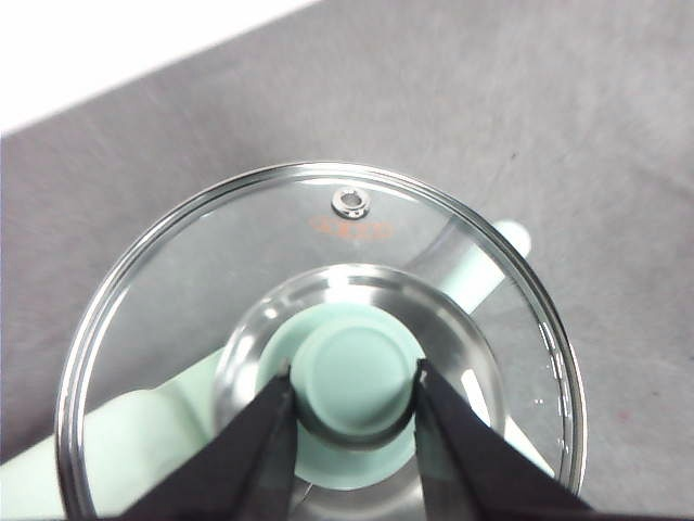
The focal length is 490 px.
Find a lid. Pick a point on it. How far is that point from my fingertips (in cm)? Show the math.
Where the fingertips would meet: pixel (359, 379), depth ≈ 12.3 cm
Lid: pixel (343, 271), depth ≈ 17.3 cm
Forward = object depth − fingertip depth = 17.3 − 12.3 = 5.0 cm
Right of the fingertips ≈ -0.5 cm
Down from the fingertips ≈ -2.6 cm
Distance = √(forward² + right² + down²) = √(5.0² + (-0.5)² + (-2.6)²) = 5.7 cm
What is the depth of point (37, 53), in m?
0.431
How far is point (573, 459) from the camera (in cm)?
15.6
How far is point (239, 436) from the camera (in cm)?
8.6
